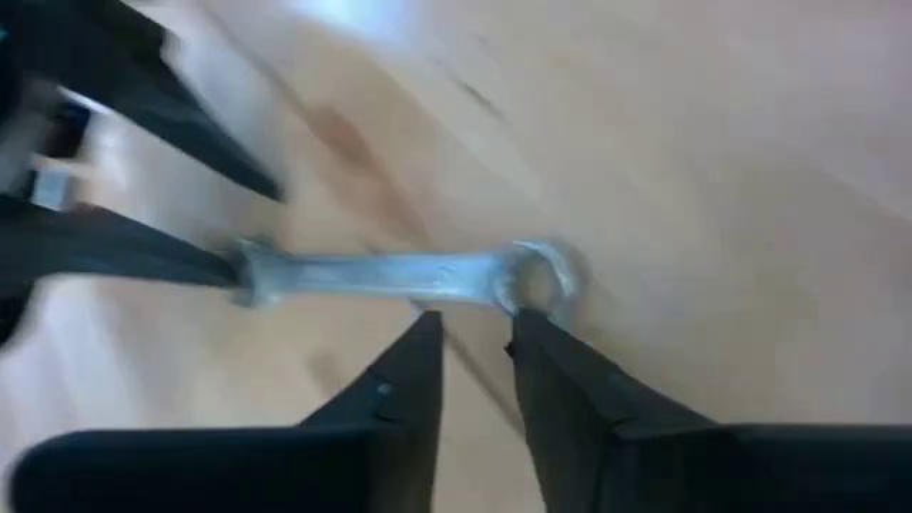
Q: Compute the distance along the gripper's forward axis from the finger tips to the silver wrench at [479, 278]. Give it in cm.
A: 2.1
